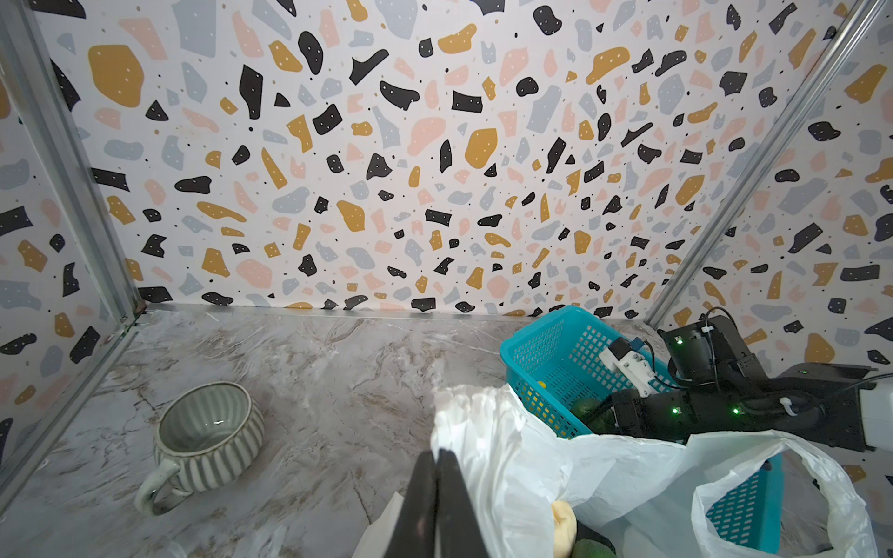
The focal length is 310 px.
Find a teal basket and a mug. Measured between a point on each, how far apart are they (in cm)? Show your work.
Teal basket: pixel (559, 373), depth ≈ 62.0 cm
Mug: pixel (209, 428), depth ≈ 38.3 cm
Gap across the image ≈ 51.8 cm
Depth gap = 62.0 - 38.3 = 23.7 cm
Straight-line distance = sqrt(gap across the image^2 + depth gap^2) = sqrt(51.8^2 + 23.7^2) = 57.0 cm
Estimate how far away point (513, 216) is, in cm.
64.1
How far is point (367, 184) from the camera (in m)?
0.540
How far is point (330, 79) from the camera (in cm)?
44.9
